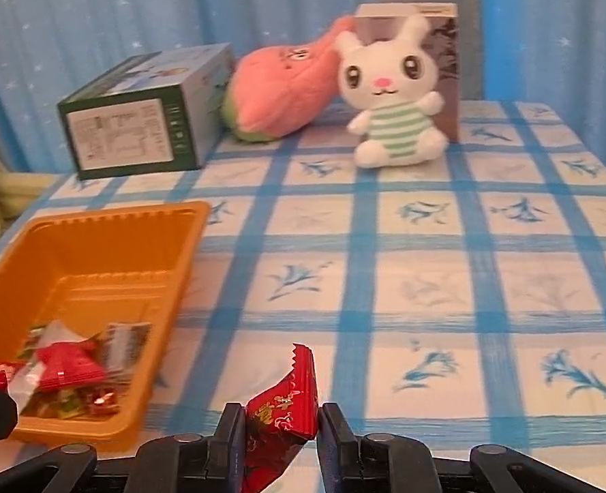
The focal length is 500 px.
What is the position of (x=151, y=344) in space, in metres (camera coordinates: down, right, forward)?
(0.067, -0.105, 0.340)

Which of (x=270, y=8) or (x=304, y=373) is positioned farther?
(x=270, y=8)

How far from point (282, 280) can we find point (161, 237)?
131 millimetres

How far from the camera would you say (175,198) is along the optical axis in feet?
2.11

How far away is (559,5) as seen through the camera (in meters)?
0.72

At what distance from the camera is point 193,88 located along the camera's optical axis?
67.7 centimetres

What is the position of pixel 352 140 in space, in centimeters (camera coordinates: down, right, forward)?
(-15.4, 7.1, 72.8)

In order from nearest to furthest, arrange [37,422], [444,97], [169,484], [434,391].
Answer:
[169,484] → [37,422] → [434,391] → [444,97]

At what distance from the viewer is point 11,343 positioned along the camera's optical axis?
0.43 m

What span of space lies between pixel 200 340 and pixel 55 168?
120.7cm

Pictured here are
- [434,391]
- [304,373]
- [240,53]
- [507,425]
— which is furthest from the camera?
[240,53]

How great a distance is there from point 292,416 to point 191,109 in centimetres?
60.9

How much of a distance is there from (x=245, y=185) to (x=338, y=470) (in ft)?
1.86

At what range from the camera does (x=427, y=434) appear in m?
0.33

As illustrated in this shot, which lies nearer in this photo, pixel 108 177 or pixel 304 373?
pixel 304 373

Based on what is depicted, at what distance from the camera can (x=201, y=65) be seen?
71.0cm

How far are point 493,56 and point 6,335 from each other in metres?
0.85

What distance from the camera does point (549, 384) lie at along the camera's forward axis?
1.137 feet

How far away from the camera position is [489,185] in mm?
581

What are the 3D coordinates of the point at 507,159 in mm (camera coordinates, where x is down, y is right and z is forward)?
(-119, 271, 636)

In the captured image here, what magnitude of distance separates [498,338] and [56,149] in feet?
4.43

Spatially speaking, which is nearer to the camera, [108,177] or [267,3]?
[108,177]

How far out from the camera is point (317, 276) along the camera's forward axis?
484mm
